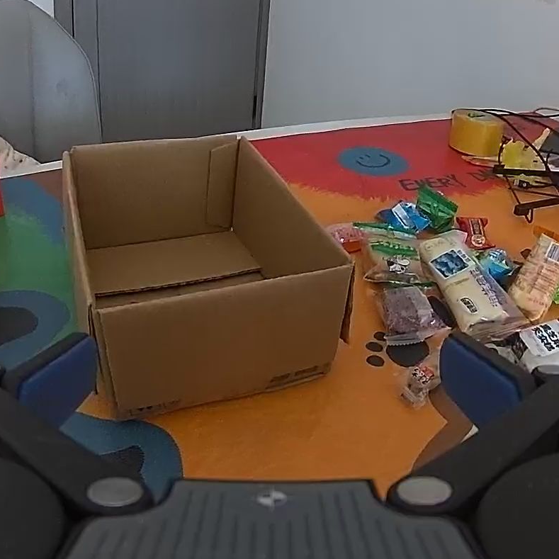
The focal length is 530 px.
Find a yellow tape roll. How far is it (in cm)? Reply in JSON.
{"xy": [474, 134], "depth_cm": 70.5}
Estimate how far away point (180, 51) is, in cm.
203.5
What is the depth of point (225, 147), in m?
0.454
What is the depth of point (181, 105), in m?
2.154
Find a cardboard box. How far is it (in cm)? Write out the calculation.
Position in the image: (258, 311)
Edges: (75, 286), (343, 250)
Size in the image = √((343 − 75)² + (286 − 250)²) = 270 px
Actual size ≈ 15.9 cm
Distance from the camera = focal length × actual size / size in the image = 530 × 15.9 / 270 = 31.2 cm
